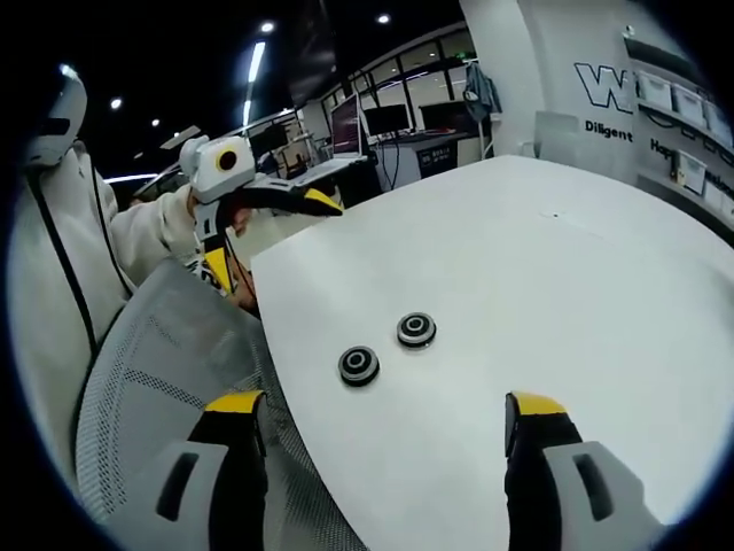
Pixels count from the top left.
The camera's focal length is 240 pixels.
**How far does the spot at pixel (x=443, y=346) lie from the point of view of this shot? Answer in cm.**
roughly 25.2 cm

**Could you work out the distance between the spot at pixel (x=424, y=302) and the spot at pixel (x=485, y=90)? Answer in cm.**
roughly 253.3 cm

**Of the two, the spot at pixel (x=424, y=302) and the spot at pixel (x=485, y=90), which is closest to the camera?**
the spot at pixel (x=424, y=302)

**am i right that the spot at pixel (x=289, y=334) is further from camera than the spot at pixel (x=365, y=141)
(yes/no)**
no

**How far is the spot at pixel (x=369, y=233) from me, looking through this camera? Answer in cm.**
roughly 51.7 cm

**Let me know the depth of the spot at pixel (x=404, y=76). Answer in cm.**
roughly 324.2 cm

